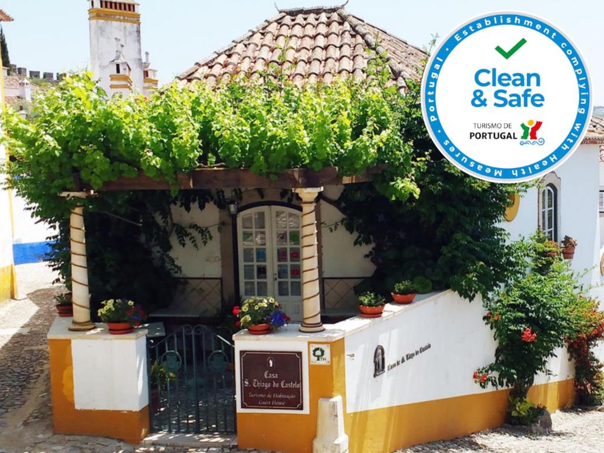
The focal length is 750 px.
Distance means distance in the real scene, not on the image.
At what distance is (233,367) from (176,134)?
3.71 metres

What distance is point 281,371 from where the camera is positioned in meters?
7.94

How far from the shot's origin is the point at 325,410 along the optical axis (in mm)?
7816

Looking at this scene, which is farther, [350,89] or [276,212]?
[276,212]

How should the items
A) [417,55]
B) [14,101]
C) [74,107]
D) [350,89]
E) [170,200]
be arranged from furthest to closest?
[14,101] > [417,55] > [170,200] > [350,89] > [74,107]

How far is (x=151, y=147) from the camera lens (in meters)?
7.65

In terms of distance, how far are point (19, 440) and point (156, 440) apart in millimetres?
1565

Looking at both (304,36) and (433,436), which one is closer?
(433,436)

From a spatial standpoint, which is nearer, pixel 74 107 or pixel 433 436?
pixel 74 107

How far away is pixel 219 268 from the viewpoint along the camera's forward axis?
12.3 meters

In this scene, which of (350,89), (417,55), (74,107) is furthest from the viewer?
(417,55)

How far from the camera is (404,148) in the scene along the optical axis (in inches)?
374

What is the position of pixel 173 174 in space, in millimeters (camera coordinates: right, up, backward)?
(-1355, 545, -7883)

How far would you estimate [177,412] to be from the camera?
8.84m

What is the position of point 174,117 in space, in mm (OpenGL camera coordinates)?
(-1332, 1135, -7785)

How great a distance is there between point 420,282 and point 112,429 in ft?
14.2

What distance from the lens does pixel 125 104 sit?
7773 mm

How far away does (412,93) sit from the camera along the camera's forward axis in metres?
10.7

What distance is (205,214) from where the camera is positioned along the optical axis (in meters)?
12.3

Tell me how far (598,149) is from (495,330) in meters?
5.58

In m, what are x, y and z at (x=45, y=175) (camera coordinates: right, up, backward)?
(-2.75, 0.55, -8.00)

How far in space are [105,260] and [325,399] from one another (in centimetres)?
480

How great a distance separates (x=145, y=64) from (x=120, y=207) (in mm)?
23445
